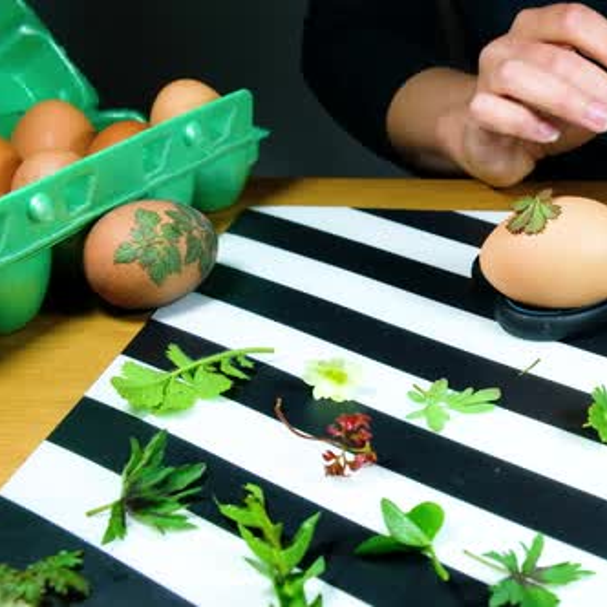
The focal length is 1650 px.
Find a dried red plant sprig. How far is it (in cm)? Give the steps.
Pixel: (340, 439)
Endpoints: (275, 414), (377, 457)
Apparent size = √((377 - 275)² + (457 - 414)²) = 111 px
True size ≈ 3.7 cm
Distance = focal length · true size / apparent size = 1650 · 3.7 / 111 = 55.0 cm
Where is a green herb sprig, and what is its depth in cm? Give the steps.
Pixel: (181, 379)
Endpoints: (119, 394), (273, 350)
Apparent size = √((273 - 119)² + (394 - 350)²) = 160 px
True size ≈ 5.5 cm
Distance = focal length · true size / apparent size = 1650 · 5.5 / 160 = 56.7 cm
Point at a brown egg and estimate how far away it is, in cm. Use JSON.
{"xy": [562, 256], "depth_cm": 57.6}
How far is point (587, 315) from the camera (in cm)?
59.7
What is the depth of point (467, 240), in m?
0.672
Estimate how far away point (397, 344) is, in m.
0.599
